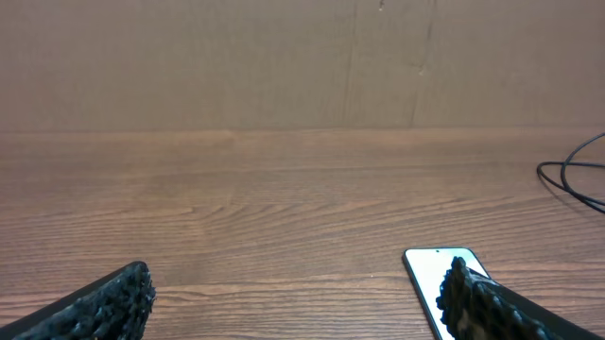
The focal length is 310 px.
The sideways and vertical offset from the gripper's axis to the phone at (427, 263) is 13 cm to the right and 15 cm down.
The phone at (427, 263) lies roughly 26 cm from the fingertips.
